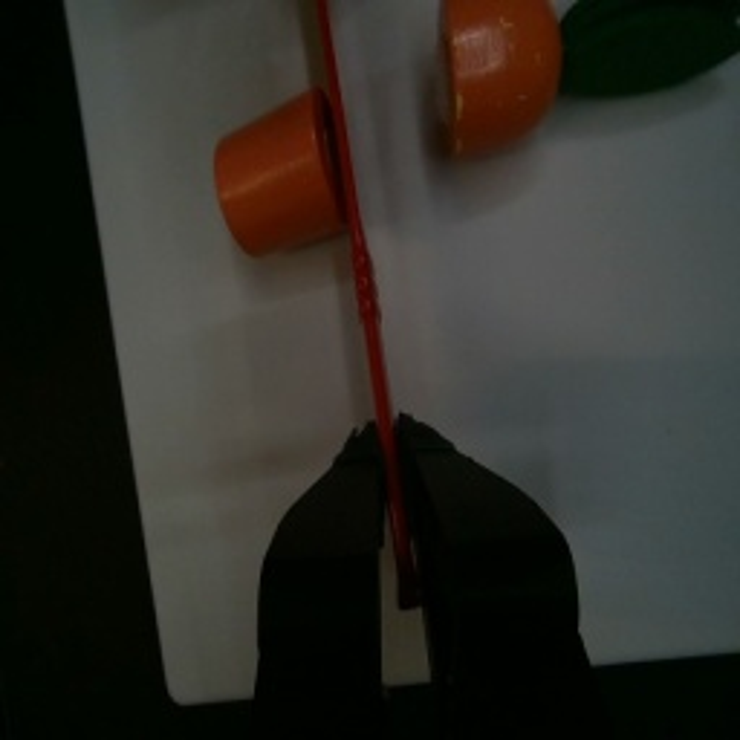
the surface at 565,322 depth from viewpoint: 16.7 cm
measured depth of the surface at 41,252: 22.2 cm
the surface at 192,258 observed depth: 20.1 cm
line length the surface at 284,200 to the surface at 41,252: 15.0 cm
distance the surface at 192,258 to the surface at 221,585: 10.9 cm
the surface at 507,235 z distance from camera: 17.1 cm
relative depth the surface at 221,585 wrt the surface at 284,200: 4.8 cm
